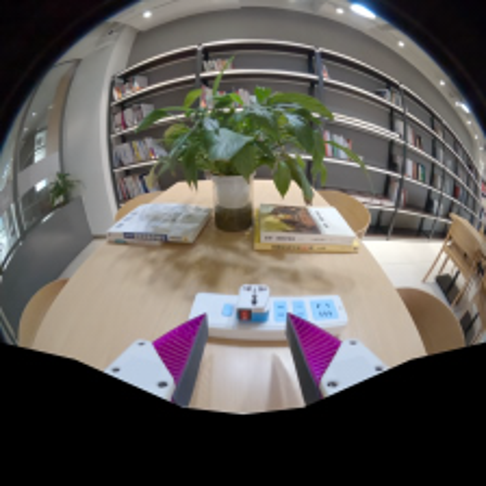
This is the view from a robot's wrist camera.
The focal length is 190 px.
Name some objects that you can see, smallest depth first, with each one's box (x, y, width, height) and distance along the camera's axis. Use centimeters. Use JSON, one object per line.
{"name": "white power strip", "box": [189, 293, 158, 48], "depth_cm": 20.7}
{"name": "book", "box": [254, 208, 106, 46], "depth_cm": 36.6}
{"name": "book", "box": [260, 204, 96, 41], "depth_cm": 39.7}
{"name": "glass vase", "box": [210, 176, 44, 56], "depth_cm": 41.0}
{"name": "book", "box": [106, 204, 104, 41], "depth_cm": 42.1}
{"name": "wooden chair", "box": [319, 191, 52, 48], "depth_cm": 67.3}
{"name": "wooden chair", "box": [115, 191, 46, 30], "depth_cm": 78.4}

